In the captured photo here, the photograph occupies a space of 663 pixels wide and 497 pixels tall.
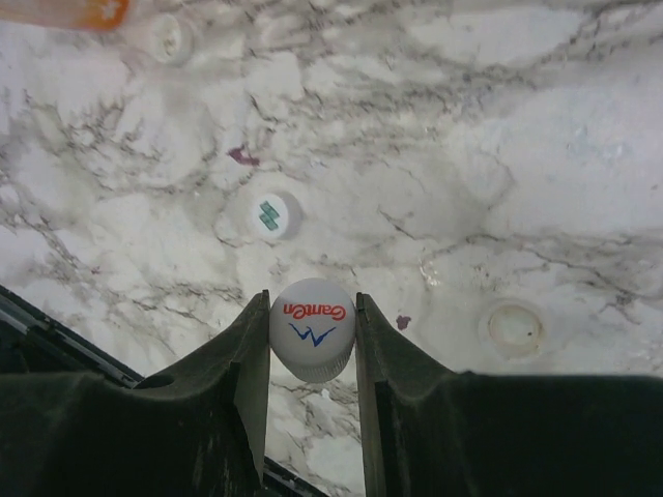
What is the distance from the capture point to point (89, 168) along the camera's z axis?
1.145 feet

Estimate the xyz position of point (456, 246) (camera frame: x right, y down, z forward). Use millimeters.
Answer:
(63, -2, 209)

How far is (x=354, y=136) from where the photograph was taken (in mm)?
227

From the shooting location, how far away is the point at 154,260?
325 mm

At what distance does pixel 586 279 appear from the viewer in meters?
0.18

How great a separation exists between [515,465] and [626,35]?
0.652 ft

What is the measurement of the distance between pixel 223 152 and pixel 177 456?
24.1 centimetres

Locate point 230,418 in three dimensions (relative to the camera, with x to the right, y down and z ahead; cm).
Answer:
(-2.2, 3.6, 8.7)

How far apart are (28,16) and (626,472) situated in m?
0.35

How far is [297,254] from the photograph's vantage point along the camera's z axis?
0.843 feet

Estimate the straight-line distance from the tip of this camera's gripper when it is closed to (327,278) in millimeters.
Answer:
99

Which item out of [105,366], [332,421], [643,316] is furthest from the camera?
[105,366]

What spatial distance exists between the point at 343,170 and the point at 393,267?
6.2 cm

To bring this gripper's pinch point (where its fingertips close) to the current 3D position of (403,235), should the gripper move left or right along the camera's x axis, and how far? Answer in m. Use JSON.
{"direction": "right", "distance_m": 0.043}

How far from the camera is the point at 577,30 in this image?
171mm

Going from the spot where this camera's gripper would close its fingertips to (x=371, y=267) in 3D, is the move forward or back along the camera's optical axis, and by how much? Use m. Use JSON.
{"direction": "forward", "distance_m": 0.084}

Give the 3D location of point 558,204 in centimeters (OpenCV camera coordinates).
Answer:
(10.2, -2.1, 18.4)

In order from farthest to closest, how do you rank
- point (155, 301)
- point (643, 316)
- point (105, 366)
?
point (105, 366)
point (155, 301)
point (643, 316)

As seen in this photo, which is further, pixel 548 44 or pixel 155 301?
pixel 155 301

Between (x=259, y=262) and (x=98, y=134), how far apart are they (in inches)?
7.51

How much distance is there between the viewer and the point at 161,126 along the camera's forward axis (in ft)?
0.98

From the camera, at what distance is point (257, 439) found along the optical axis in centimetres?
11.2

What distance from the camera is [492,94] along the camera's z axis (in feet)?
0.62

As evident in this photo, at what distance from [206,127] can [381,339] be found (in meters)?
0.23

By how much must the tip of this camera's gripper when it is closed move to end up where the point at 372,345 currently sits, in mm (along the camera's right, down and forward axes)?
(15, 3, -54)

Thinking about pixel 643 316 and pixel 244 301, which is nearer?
pixel 643 316

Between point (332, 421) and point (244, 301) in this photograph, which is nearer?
point (332, 421)
